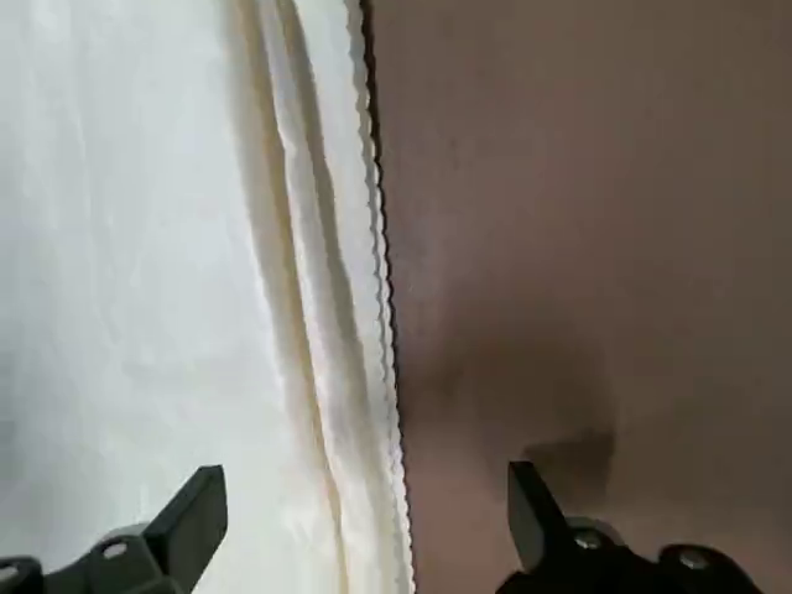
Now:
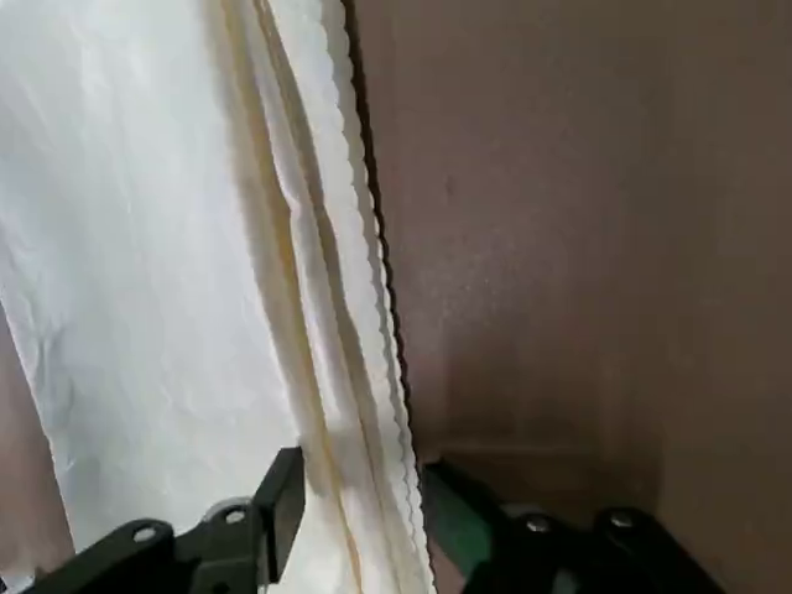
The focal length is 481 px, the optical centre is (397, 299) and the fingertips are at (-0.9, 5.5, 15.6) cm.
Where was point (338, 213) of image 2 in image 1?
[340, 160]
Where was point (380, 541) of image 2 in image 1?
[364, 491]
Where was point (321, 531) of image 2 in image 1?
[298, 475]
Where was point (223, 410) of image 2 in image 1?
[185, 361]
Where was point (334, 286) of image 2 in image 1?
[328, 233]
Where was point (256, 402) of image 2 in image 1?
[230, 348]
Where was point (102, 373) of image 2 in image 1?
[30, 329]
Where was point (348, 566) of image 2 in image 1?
[326, 507]
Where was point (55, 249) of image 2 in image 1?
out of view
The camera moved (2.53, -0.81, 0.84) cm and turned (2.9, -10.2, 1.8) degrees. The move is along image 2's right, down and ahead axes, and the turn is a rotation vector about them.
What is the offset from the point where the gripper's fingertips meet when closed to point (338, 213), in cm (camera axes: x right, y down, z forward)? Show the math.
Same point in image 1: (340, 160)
Lens distortion: small
Corrected for the turn = (340, 160) rotated by (-2.9, 10.2, -1.8) degrees = (422, 187)
Disparity in x = 422 − 338 = 84 px
Pixels from centre = 422 − 397 = 25 px
Depth = (focal length × move right − pixels from centre × move ahead) ÷ disparity = (481 × 2.53 − 25 × 0.84) ÷ 84 = (1216.93 − 21) ÷ 84 = 1195.93 ÷ 84 = 14.2 cm
Right of the camera = (x − centre x) × depth ÷ focal length = (338 − 397) × 14.2 ÷ 481 = -1.7 cm
Down from the camera = (y − centre y) × depth ÷ focal length = (213 − 299) × 14.2 ÷ 481 = -2.5 cm
Offset = (right, down, depth) − fingertips = (-1.7, -2.5, 14.2) − (-0.9, 5.5, 15.6) = (-0.8, -8.0, -1.4) cm
Between the fingers? no
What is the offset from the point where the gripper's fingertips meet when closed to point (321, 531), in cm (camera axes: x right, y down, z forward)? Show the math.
Same point in image 1: (298, 475)
Lens distortion: small
Corrected for the turn = (298, 475) rotated by (-2.9, 10.2, -1.8) degrees = (390, 501)
Disparity in x = 390 − 321 = 69 px
Pixels from centre = 390 − 397 = -7 px
Depth = (focal length × move right − pixels from centre × move ahead) ÷ disparity = (481 × 2.53 − (-7) × 0.84) ÷ 69 = (1216.93 − (-5.88)) ÷ 69 = 1222.81 ÷ 69 = 17.7 cm
Right of the camera = (x − centre x) × depth ÷ focal length = (321 − 397) × 17.7 ÷ 481 = -2.8 cm
Down from the camera = (y − centre y) × depth ÷ focal length = (531 − 299) × 17.7 ÷ 481 = 8.5 cm
Offset = (right, down, depth) − fingertips = (-2.8, 8.5, 17.7) − (-0.9, 5.5, 15.6) = (-1.9, 3.0, 2.1) cm
Between the fingers? no
